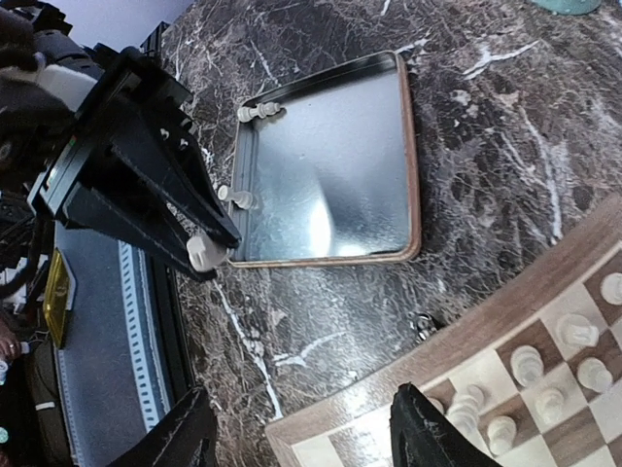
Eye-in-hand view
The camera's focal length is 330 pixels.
How far off is the surface at (409, 250) from whoever took this picture? Report lengths in cm. Format: JSON
=> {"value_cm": 20.2}
How far back from the lens is the surface at (158, 76)? Report lengths in cm. Format: JSON
=> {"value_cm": 14.4}
How far does the camera sit from the surface at (452, 73)? Report lengths in cm. Format: JSON
=> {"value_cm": 21.7}
closest to cam between the surface at (80, 364) and the surface at (146, 94)? Format: JSON
=> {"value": "surface at (146, 94)"}
From where this photo was taken, how far away is the surface at (161, 85)? Report lengths in cm. Format: JSON
=> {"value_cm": 14.5}
Depth reading at the surface at (129, 367)? Report lengths in cm. Format: JSON
=> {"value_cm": 38.1}
Let me check the distance from the surface at (146, 94) to the surface at (452, 73). Report lengths in cm. Format: JSON
=> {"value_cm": 21.3}
